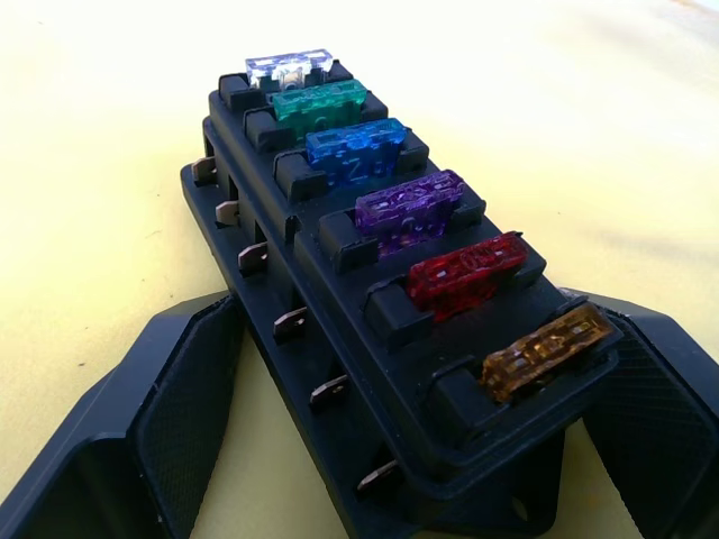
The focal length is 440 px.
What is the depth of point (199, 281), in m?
0.105
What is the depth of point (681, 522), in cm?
6.2
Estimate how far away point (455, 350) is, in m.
0.070
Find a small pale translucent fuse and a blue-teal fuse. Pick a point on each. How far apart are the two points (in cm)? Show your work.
Small pale translucent fuse: pixel (283, 72), depth ≈ 11.0 cm
Blue-teal fuse: pixel (357, 152), depth ≈ 9.2 cm
Gap in the image plane ≈ 3.1 cm
Depth gap = 11.0 - 9.2 = 1.8 cm
Straight-line distance = √(gap in the image plane² + depth gap²) = √(3.1² + 1.8²) = 3.6 cm
